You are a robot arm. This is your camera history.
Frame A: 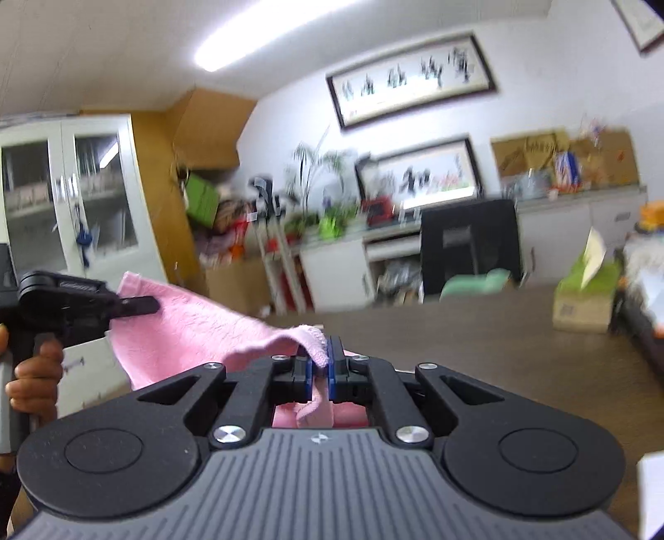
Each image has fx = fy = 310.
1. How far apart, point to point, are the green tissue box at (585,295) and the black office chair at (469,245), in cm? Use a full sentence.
The distance from the green tissue box at (585,295) to the black office chair at (469,245) is 81.1 cm.
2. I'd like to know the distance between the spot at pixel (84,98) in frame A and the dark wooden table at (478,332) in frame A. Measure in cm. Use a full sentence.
Measured in 3D, the distance from the spot at pixel (84,98) in frame A to the dark wooden table at (478,332) in frame A is 214.8 cm.
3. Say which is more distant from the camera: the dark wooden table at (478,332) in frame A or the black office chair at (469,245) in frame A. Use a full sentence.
When the dark wooden table at (478,332) in frame A and the black office chair at (469,245) in frame A are compared by camera distance, the farther is the black office chair.
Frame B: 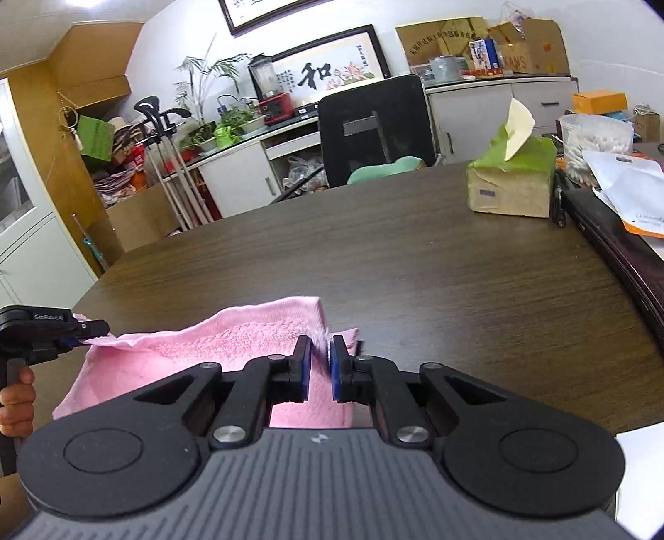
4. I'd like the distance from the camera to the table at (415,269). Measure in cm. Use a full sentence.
The distance from the camera to the table at (415,269) is 27.6 cm.
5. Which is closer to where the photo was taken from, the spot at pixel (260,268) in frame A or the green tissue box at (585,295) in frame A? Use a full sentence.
Between the spot at pixel (260,268) in frame A and the green tissue box at (585,295) in frame A, the lens is nearest to the green tissue box at (585,295) in frame A.
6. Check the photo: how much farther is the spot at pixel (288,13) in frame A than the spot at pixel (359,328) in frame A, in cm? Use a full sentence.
Seen from the camera, the spot at pixel (288,13) in frame A lies further off than the spot at pixel (359,328) in frame A by about 61.4 cm.
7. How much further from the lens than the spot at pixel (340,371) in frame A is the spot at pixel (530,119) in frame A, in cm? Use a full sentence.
Along the optical axis, the spot at pixel (530,119) in frame A is offset behind the spot at pixel (340,371) in frame A by 139.1 cm.
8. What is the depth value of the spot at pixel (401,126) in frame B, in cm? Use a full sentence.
The distance from the camera to the spot at pixel (401,126) in frame B is 90.2 cm.
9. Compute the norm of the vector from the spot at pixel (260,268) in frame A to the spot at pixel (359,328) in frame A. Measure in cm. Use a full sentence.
The real-world distance between the spot at pixel (260,268) in frame A and the spot at pixel (359,328) in frame A is approximately 154.7 cm.
